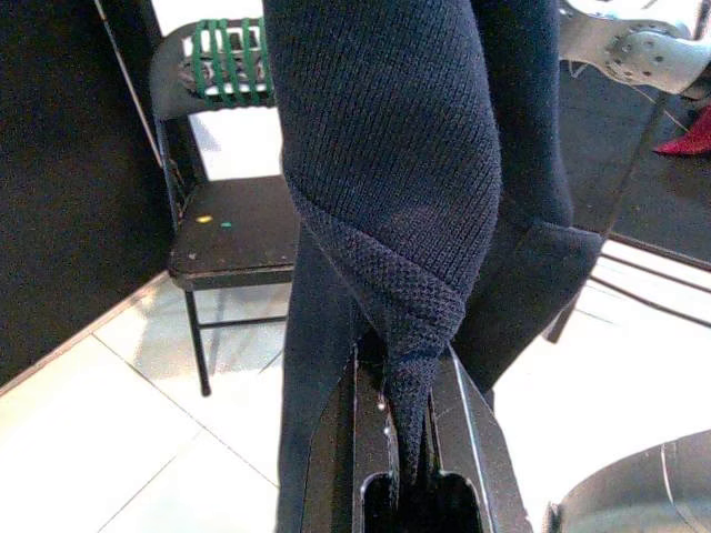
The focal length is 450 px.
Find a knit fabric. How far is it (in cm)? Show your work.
Position in the image: (391, 160)
Endpoints: (319, 244), (493, 223)
Span in the image = √((493 - 319)² + (244 - 223)²) = 175 px
Actual span ≈ 3.3 cm
Depth = focal length × actual span / span in the image = 450 × 3.3 / 175 = 8.5 cm
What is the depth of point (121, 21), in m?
0.920
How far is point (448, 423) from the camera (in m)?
0.069
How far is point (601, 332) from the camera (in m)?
1.101
